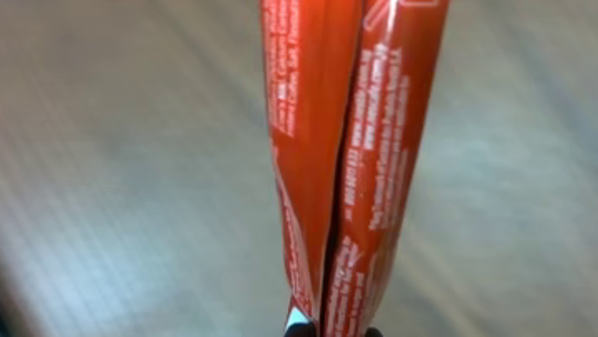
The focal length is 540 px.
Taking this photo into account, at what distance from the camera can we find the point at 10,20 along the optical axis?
0.30m

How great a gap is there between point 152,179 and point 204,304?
0.07 m

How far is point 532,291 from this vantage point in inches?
9.71

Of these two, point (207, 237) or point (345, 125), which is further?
point (207, 237)

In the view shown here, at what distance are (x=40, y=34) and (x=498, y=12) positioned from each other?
23.7 cm

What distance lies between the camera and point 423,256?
10.07 inches

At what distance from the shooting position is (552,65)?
248 mm

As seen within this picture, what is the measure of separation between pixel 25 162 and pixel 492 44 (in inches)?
9.67

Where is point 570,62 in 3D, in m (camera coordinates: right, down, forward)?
(0.130, -0.051, 0.247)

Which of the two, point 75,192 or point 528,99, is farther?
point 75,192

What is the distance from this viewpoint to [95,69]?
28.9cm

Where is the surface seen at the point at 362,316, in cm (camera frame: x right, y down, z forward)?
(1.0, 2.2, 8.1)

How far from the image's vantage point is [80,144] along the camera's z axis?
0.947 ft

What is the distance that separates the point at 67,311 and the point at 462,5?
25.1 cm

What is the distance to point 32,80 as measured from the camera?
295 mm

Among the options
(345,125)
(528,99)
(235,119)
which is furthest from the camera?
(235,119)

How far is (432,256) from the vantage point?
0.26 m

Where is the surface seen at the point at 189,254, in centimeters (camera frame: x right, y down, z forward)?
(-5.4, 4.3, 27.6)

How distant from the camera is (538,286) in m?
0.25

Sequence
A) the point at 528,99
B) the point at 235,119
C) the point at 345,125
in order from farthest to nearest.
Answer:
the point at 235,119 → the point at 528,99 → the point at 345,125

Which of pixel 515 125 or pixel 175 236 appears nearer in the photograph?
pixel 515 125

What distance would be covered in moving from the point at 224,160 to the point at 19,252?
0.388 ft

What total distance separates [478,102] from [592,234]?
8.1 cm
